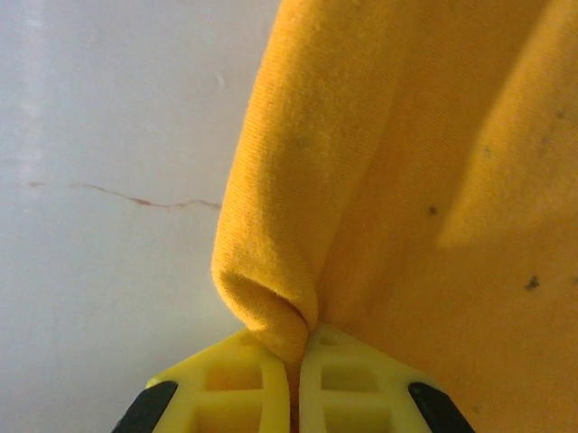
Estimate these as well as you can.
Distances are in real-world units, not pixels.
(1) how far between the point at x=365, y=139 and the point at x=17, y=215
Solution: 8 cm
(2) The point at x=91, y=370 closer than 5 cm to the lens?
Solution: no
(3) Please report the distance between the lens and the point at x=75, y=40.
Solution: 7 cm
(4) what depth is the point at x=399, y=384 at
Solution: 6 cm
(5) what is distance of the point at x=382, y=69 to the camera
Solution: 7 cm
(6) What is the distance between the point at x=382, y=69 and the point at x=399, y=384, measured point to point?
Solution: 6 cm
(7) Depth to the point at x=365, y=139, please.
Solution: 7 cm
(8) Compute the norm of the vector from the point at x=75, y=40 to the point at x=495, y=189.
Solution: 10 cm
